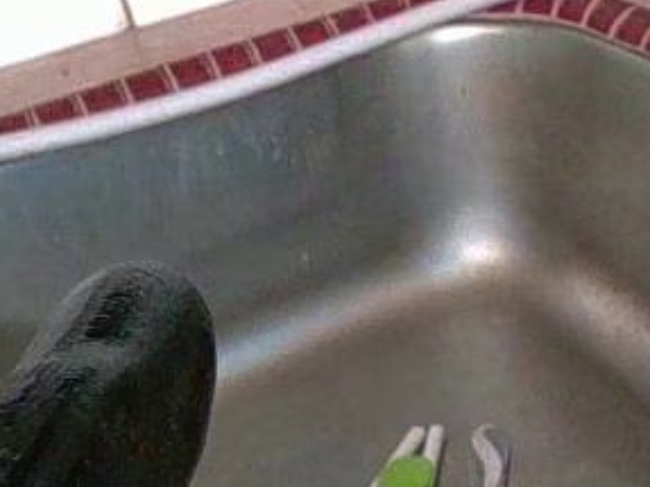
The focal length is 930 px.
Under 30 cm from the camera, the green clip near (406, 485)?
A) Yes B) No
B
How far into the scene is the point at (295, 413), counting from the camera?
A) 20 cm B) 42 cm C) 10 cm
B
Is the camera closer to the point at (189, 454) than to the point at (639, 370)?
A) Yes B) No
A
